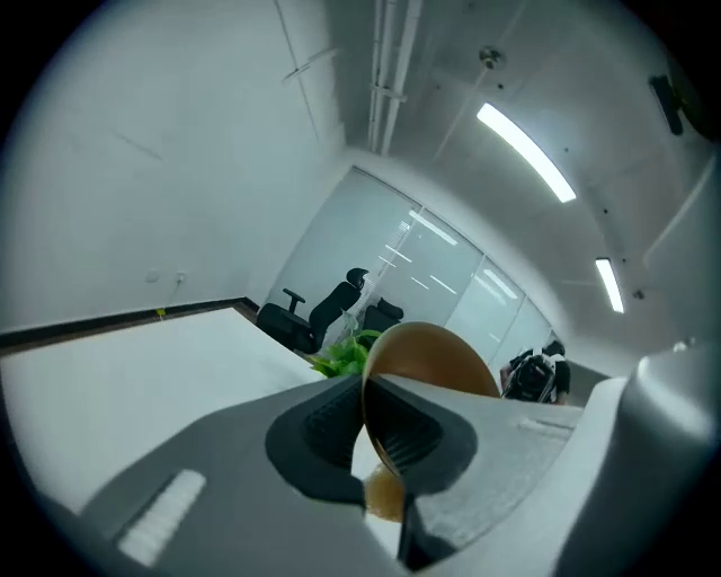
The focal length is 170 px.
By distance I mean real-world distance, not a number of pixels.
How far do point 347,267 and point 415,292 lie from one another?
87.2 centimetres

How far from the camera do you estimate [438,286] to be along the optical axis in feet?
6.605

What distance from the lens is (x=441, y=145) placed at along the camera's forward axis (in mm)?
1567

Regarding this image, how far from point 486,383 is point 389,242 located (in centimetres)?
201.0

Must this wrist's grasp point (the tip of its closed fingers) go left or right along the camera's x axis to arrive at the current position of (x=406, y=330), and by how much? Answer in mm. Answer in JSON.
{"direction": "right", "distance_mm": 28}

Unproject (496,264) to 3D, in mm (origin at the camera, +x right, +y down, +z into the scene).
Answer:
(1840, -364, 1970)

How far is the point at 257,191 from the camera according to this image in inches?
45.54

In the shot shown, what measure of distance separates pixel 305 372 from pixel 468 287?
2.207 meters

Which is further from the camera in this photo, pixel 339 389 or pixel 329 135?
pixel 329 135

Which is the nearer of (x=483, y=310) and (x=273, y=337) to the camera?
(x=273, y=337)

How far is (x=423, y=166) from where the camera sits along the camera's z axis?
1930mm

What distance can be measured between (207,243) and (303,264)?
1.114 metres

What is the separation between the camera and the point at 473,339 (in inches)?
79.41

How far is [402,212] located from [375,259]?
70.0 centimetres

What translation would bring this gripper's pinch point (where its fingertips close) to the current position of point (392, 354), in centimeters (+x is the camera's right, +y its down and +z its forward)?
(1.8, 0.0, 2.7)

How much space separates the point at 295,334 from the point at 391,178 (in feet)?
6.938

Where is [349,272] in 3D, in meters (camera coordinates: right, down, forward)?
(-0.112, -0.172, 1.559)

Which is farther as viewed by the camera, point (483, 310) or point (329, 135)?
point (483, 310)

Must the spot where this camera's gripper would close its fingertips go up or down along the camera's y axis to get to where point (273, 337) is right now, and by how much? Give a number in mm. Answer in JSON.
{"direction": "down", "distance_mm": 303}

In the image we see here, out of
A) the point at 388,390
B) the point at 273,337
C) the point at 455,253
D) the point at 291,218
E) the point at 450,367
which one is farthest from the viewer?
the point at 455,253

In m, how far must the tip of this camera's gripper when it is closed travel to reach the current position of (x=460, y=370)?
0.085

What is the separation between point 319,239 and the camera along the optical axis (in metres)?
2.015

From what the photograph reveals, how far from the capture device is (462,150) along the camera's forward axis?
5.804ft

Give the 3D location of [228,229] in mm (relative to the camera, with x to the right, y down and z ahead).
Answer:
(-1067, -491, 1111)

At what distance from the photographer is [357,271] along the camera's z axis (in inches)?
58.65

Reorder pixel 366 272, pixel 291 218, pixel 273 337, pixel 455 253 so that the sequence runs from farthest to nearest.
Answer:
pixel 455 253, pixel 291 218, pixel 366 272, pixel 273 337

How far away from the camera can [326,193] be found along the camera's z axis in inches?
77.49
